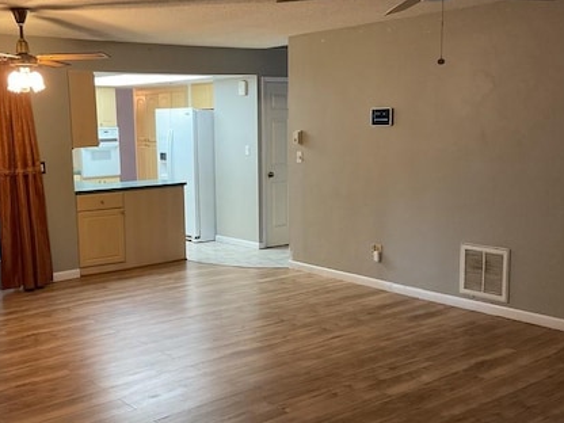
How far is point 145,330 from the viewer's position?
4.98 meters

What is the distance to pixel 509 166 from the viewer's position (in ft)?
17.1

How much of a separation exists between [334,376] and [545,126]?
240cm

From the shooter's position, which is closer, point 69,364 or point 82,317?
point 69,364

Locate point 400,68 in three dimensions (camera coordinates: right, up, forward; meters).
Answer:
(1.01, 1.22, 5.90)

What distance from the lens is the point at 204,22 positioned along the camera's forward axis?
5598 millimetres

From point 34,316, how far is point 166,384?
1956 millimetres

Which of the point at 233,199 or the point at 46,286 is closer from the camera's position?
the point at 46,286

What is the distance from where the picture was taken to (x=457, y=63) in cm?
547

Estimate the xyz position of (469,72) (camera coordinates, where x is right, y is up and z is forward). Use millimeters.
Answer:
(1450, 1077, 5404)

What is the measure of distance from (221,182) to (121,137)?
2.83 metres

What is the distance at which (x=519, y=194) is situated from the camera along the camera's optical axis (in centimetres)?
517

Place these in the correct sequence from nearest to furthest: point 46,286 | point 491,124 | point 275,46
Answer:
point 491,124, point 46,286, point 275,46

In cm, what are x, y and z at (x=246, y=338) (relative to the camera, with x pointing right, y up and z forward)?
(-26, -91, 480)

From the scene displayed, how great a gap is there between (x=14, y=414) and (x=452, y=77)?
407 cm

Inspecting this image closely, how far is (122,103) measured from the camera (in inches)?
411

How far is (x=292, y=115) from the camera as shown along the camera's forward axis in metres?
6.94

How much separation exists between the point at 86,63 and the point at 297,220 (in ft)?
8.70

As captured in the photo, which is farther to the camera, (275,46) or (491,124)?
(275,46)

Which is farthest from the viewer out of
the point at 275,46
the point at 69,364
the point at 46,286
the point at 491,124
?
the point at 275,46

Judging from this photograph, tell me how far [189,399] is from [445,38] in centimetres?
353

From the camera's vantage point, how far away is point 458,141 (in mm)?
5529

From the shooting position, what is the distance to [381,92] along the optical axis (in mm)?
6071
